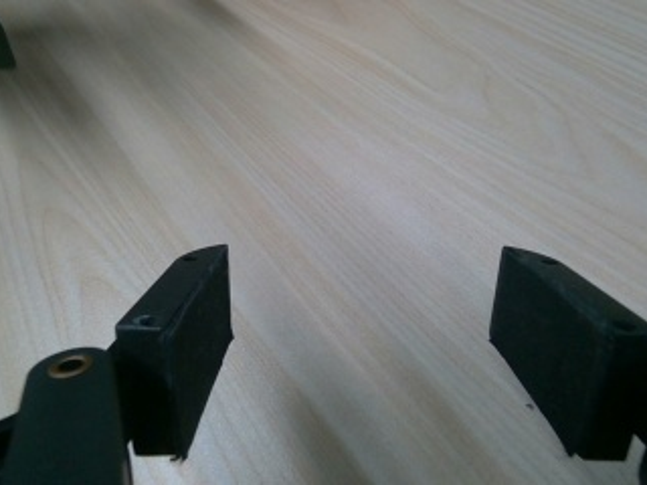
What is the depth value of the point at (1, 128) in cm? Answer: 20.8
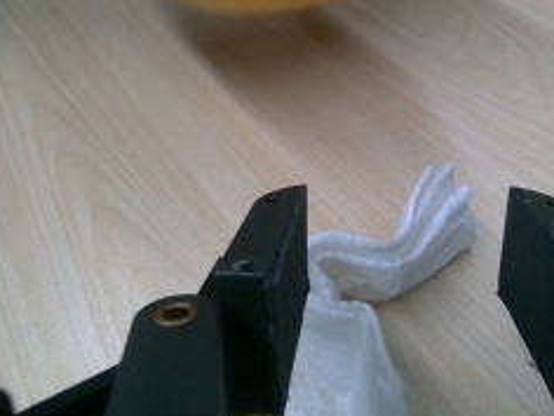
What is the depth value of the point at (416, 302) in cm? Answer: 16.1
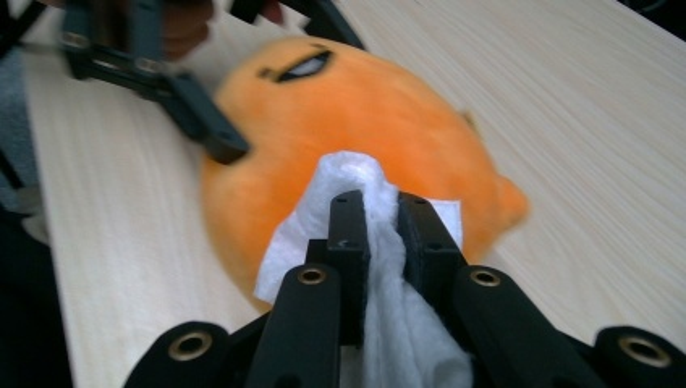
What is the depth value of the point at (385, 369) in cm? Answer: 6.3
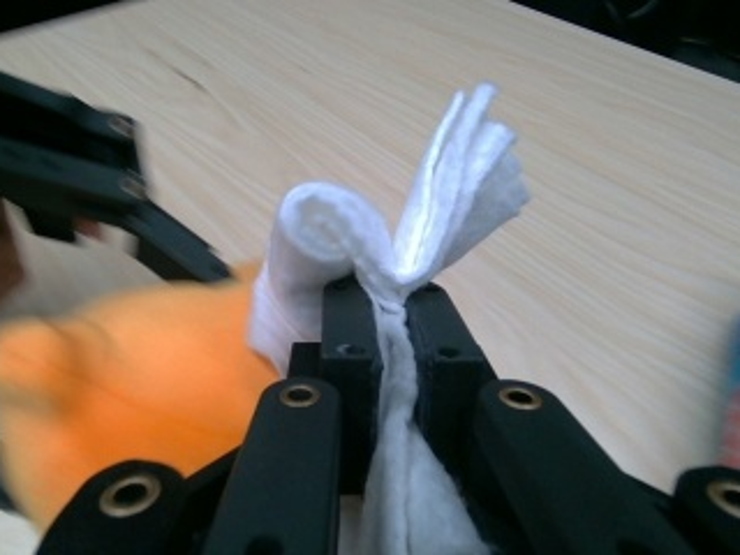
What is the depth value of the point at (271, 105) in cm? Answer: 37.3
